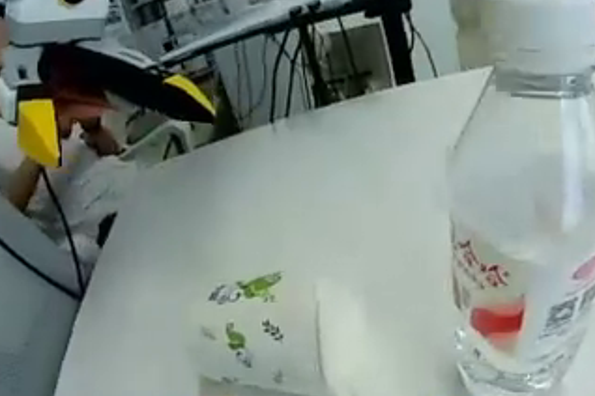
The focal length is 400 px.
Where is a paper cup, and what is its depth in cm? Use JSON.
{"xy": [253, 335], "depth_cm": 17.2}
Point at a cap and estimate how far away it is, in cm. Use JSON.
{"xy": [545, 27], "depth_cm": 6.9}
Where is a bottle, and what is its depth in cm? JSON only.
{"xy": [536, 185], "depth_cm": 8.8}
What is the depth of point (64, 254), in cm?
33.4
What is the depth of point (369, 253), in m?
0.279
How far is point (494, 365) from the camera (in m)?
0.135
